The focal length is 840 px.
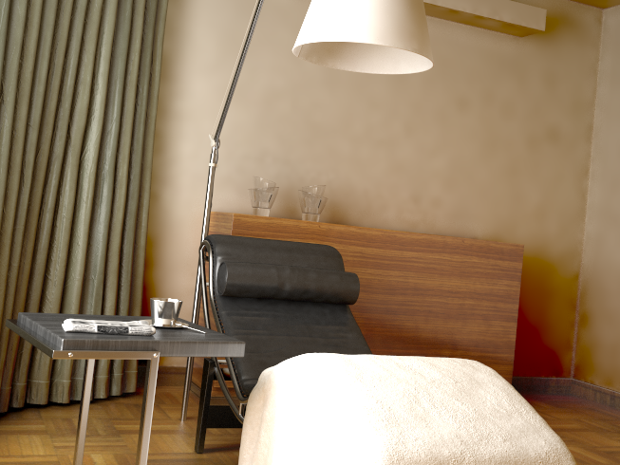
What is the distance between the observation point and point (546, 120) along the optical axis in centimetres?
515

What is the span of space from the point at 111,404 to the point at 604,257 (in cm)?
305

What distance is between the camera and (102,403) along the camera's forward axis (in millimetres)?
3791

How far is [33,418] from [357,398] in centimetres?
180

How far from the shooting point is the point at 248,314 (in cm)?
319

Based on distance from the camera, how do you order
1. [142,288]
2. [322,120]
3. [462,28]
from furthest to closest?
[462,28] → [322,120] → [142,288]

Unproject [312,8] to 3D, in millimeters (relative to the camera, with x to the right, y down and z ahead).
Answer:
(8, -690, 2545)

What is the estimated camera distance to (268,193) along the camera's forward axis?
4107 mm

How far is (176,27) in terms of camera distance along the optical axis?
4.25 meters

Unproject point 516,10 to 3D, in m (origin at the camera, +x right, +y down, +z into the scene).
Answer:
(1.20, -1.29, 4.75)

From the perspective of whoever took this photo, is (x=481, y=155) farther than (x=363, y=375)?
Yes

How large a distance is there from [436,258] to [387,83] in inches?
41.8

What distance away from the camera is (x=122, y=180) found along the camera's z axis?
3.82m

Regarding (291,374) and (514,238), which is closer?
(291,374)

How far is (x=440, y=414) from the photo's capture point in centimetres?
216

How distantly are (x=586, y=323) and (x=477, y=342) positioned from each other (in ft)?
3.62

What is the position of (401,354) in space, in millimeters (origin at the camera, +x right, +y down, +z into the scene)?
(468, 622, 4317)

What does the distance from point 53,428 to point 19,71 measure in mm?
1366

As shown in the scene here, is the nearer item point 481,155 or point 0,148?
point 0,148

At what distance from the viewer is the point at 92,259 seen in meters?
3.73

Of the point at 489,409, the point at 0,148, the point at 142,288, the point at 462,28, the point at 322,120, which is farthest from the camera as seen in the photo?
the point at 462,28

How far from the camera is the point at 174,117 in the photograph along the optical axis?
4268 millimetres

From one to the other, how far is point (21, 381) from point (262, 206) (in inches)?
52.9
